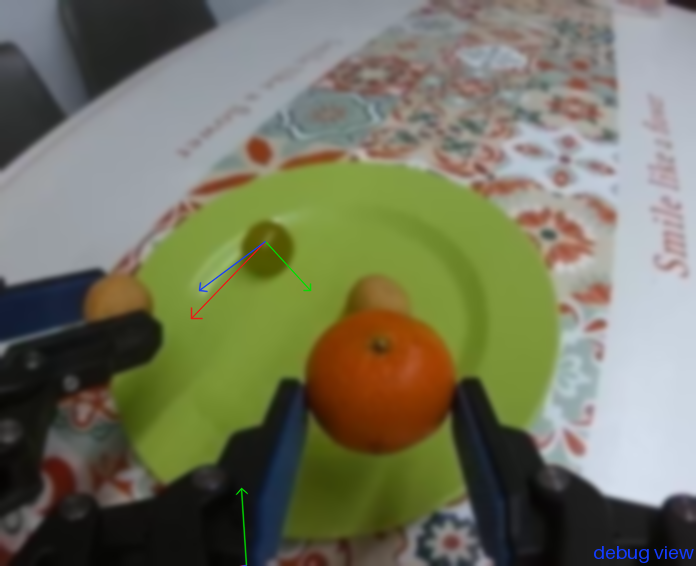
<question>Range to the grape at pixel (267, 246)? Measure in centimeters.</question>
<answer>about 24.2cm</answer>
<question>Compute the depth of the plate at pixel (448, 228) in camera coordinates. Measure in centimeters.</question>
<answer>about 24.8cm</answer>
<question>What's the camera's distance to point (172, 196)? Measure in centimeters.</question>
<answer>about 32.5cm</answer>
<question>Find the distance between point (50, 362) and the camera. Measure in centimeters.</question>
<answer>about 10.5cm</answer>
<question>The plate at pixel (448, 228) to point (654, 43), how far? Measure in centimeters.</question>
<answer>about 54.2cm</answer>
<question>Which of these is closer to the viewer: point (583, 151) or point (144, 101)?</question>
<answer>point (583, 151)</answer>
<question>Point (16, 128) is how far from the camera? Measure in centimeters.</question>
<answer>about 65.7cm</answer>
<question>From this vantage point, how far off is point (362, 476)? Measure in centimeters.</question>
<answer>about 16.4cm</answer>
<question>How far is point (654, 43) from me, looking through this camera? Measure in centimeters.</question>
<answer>about 48.6cm</answer>
